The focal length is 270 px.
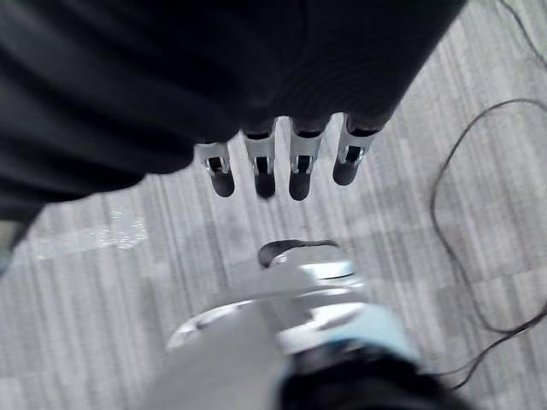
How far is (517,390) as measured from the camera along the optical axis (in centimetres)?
59.4

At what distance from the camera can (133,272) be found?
66.7 centimetres

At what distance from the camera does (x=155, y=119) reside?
0.076 m

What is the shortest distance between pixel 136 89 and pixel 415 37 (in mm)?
70

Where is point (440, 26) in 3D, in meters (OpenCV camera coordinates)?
(0.043, -0.046, 0.065)

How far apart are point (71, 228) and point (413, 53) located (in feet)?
2.657

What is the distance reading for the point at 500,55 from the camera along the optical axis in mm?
568

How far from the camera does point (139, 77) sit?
65 millimetres

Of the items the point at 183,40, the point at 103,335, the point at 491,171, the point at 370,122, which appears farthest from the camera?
the point at 103,335

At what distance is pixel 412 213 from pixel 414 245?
73 mm

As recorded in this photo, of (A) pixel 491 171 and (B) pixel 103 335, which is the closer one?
(A) pixel 491 171

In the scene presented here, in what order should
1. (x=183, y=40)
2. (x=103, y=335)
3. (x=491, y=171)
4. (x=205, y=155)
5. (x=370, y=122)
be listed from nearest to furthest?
(x=183, y=40)
(x=370, y=122)
(x=205, y=155)
(x=491, y=171)
(x=103, y=335)

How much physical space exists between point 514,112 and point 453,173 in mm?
172

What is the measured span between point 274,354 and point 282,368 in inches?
0.46

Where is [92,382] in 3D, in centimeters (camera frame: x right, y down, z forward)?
(-44.4, 43.3, 71.3)

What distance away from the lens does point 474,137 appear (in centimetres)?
59.5

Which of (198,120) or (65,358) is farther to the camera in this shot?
(65,358)

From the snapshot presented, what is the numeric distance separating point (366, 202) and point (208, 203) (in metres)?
0.360

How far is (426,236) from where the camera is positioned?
1.967 feet

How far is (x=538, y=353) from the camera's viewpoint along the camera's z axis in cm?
58.0

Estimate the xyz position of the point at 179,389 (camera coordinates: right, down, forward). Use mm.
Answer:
(-56, 117, 186)

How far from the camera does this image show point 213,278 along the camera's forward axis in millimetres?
633

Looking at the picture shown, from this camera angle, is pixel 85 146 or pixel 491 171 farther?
pixel 491 171
